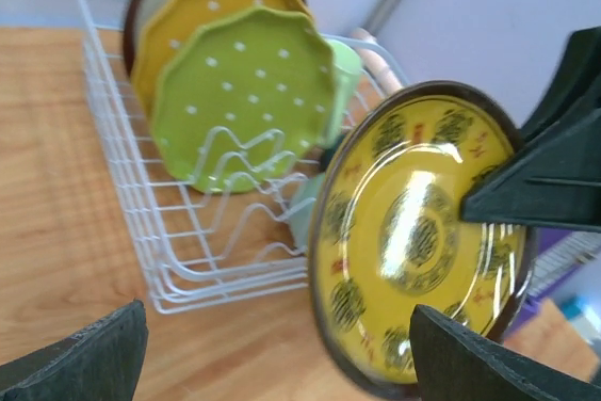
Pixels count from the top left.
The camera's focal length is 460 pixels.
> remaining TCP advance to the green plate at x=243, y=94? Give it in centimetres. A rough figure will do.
32 centimetres from the fingertips.
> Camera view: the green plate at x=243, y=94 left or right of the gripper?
Left for the green plate at x=243, y=94.
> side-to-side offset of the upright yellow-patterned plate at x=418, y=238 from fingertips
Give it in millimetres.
It's 67 millimetres right.
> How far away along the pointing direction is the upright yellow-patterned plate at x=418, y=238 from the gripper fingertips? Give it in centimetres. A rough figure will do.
Still 7 centimetres.
